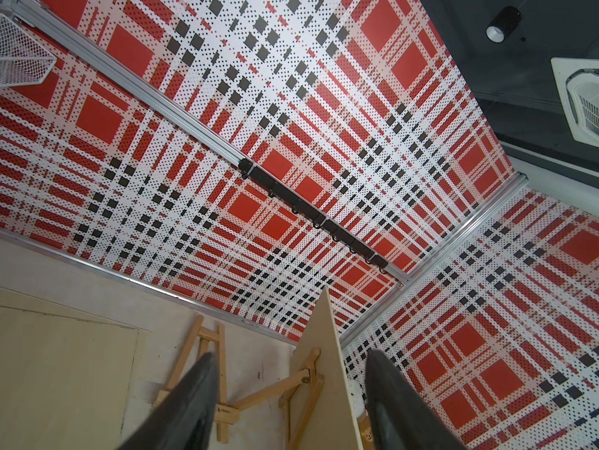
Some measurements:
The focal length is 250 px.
I'd like the distance from the camera to the spot at pixel (407, 99).
Answer: 25.4 inches.
Can you tell me which is farther away, the spot at pixel (377, 322) or the spot at pixel (43, 187)?
Answer: The spot at pixel (377, 322).
Tell me if the spot at pixel (271, 124) is nearer to the camera than 30 inches. Yes or no?
Answer: Yes.
